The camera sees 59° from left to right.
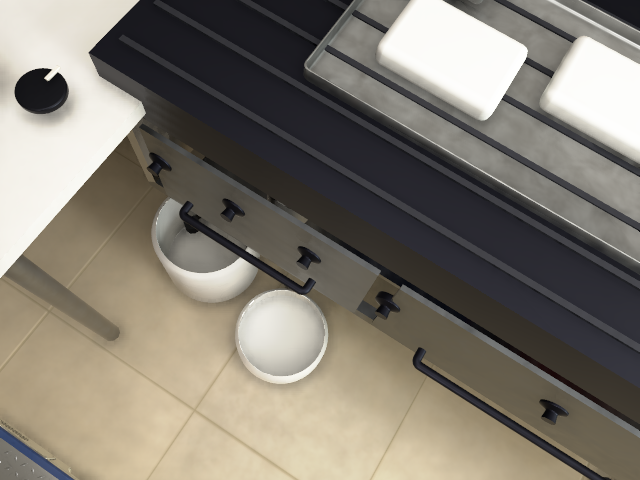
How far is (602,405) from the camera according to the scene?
4.748 ft

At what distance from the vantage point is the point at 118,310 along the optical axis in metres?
1.785

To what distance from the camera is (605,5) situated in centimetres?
115.9

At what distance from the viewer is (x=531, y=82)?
1.075 meters

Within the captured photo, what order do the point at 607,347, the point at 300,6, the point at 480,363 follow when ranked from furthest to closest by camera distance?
the point at 480,363 > the point at 300,6 > the point at 607,347

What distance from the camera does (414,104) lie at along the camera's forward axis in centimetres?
103.7

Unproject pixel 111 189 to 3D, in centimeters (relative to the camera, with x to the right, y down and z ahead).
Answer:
(-70.2, -17.0, 191.8)

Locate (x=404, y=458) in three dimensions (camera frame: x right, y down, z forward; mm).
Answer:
(253, 655, 1707)

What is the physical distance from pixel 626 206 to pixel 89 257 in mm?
1533

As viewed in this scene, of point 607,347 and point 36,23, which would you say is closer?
point 607,347

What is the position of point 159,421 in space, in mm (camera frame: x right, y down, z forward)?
(-475, 537, 1686)

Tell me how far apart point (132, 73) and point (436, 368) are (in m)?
1.271

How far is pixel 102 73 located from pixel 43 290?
47.0 cm

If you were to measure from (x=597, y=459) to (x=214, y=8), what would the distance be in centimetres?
128.2

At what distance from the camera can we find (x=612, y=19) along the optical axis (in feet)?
3.632

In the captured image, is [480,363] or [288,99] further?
[480,363]

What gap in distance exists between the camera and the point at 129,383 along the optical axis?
1.715 metres

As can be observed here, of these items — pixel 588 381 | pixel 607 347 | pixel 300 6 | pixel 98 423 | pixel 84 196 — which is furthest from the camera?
pixel 84 196

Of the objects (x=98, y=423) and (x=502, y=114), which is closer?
(x=502, y=114)

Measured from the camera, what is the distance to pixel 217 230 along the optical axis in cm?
189.5

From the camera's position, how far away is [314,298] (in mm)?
1849

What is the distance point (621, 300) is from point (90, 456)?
1.450 metres

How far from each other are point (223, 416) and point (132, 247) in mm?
617
